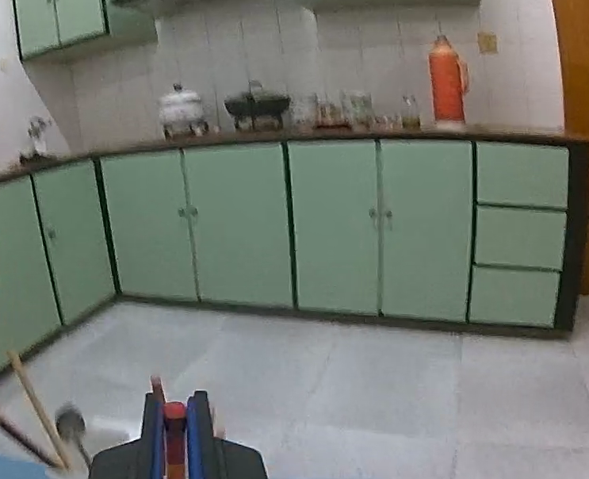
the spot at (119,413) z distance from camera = 1.44 metres
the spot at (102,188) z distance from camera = 2.24 metres
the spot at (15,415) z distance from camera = 1.38 metres
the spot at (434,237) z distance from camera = 1.84 metres
